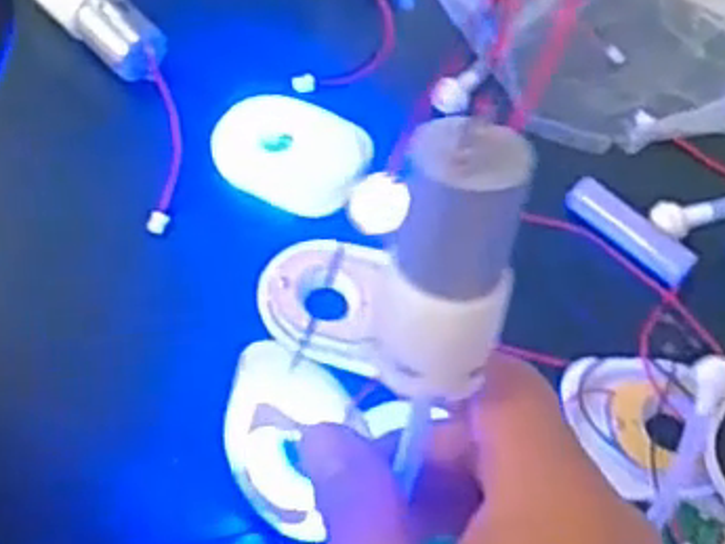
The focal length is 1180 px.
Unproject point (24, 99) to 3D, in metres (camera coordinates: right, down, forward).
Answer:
(-0.142, -0.072, 0.479)

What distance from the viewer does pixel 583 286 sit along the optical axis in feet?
1.408

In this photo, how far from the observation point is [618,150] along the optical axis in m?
0.478

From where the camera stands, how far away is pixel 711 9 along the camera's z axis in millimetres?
508

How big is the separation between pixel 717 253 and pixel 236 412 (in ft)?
0.679

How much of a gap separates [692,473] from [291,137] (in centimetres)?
18.6

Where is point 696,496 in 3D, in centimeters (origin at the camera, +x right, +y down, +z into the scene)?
(10.4, 6.9, 38.7)

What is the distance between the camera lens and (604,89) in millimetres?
492

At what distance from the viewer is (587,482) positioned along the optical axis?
265 mm

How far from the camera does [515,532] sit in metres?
0.263

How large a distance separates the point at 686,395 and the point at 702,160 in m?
0.117

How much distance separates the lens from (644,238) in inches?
17.35

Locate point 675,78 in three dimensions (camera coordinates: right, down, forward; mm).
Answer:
(130, -82, 494)

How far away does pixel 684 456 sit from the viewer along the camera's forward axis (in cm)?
39.2

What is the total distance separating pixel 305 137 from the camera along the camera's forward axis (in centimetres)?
45.2
